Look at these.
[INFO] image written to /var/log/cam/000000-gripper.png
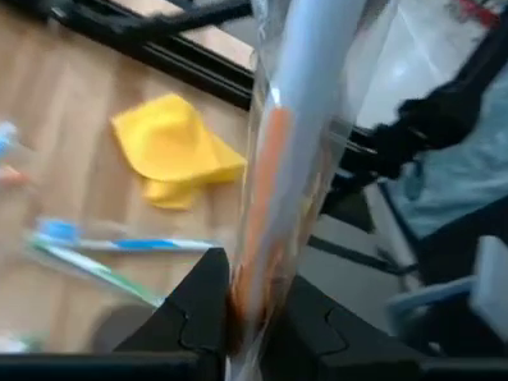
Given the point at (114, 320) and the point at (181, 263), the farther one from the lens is the point at (181, 263).
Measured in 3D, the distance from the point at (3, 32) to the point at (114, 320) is 0.333 m.
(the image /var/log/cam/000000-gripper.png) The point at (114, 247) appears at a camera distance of 0.357 m.
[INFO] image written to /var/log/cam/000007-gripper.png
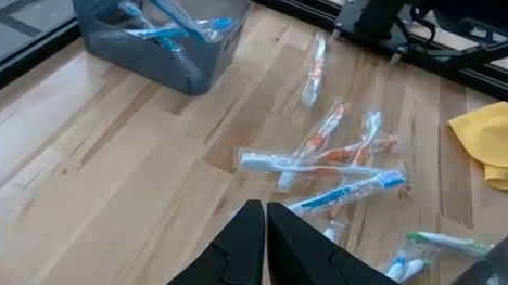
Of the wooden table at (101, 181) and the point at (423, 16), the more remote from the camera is the point at (423, 16).
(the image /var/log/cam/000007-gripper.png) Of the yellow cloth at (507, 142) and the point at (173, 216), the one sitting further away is the yellow cloth at (507, 142).
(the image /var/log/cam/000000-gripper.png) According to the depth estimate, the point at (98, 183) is 0.387 m from the camera.
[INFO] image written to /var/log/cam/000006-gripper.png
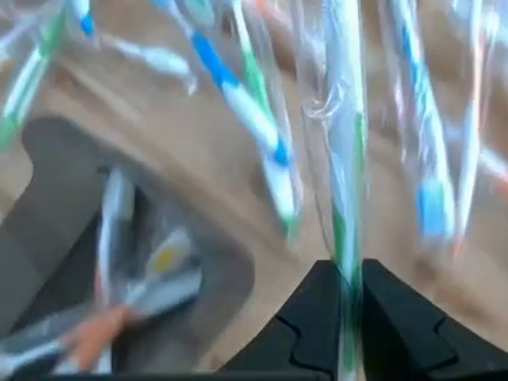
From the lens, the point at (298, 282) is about 0.260 m away.
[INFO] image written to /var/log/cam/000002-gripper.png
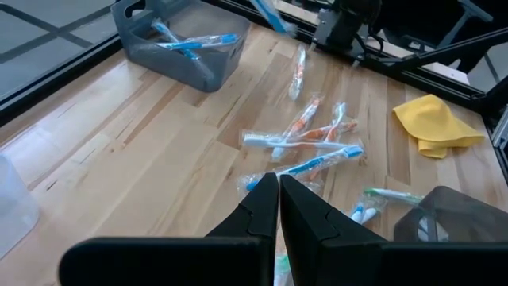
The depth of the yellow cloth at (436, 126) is 0.471 m.
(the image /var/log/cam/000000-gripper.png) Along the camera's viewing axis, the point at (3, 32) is 0.417 m out.
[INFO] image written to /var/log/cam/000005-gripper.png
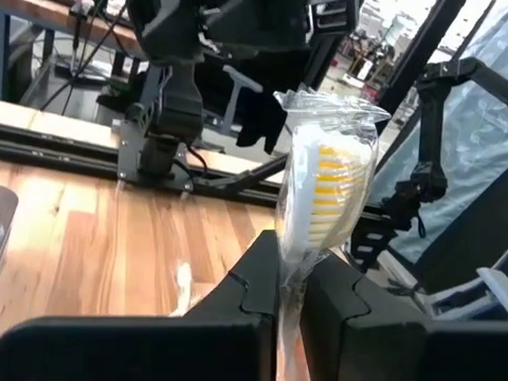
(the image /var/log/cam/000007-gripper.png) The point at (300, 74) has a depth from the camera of 0.524 m.
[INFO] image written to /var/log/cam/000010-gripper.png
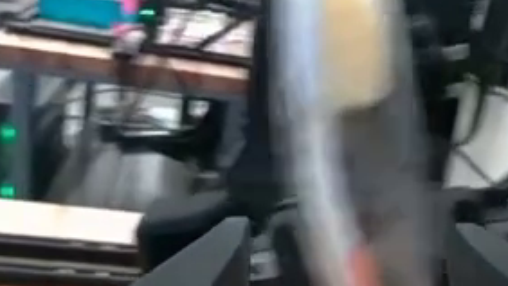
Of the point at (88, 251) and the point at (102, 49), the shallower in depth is the point at (88, 251).
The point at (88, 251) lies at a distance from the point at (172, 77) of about 1.035 m.
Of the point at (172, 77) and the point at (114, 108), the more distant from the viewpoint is the point at (114, 108).
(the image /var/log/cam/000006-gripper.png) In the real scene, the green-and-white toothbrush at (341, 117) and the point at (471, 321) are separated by 0.176 m, point to point.
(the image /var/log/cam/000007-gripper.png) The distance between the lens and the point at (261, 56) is 0.533 m.
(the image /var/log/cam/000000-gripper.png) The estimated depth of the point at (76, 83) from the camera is 0.441 m.
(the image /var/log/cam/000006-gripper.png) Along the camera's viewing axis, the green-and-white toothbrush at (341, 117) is 0.099 m out.
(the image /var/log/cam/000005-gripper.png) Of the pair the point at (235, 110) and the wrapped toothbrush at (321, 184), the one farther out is the point at (235, 110).
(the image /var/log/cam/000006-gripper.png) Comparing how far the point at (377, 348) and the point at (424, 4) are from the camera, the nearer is the point at (377, 348).
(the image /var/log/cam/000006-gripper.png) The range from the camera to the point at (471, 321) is 0.221 m.
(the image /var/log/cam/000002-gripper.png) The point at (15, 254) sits 0.239 m from the camera.
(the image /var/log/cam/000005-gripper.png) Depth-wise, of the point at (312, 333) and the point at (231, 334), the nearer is the point at (231, 334).
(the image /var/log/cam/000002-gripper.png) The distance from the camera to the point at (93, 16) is 1.976 m.
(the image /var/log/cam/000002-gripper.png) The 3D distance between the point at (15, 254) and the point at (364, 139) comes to 0.476 m.
